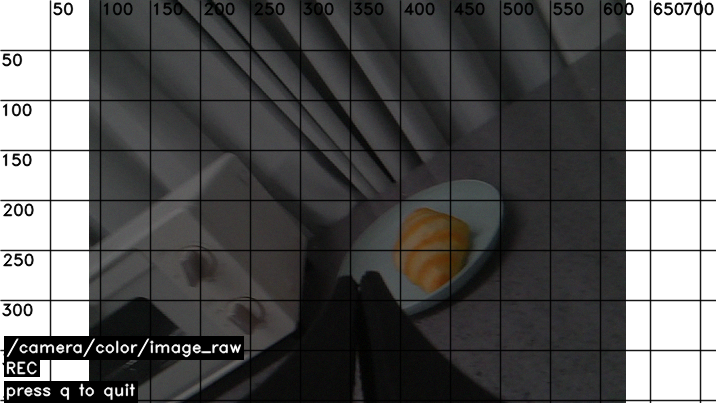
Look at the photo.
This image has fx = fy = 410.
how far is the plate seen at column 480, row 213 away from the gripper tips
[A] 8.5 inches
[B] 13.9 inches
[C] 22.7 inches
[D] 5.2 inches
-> [B] 13.9 inches
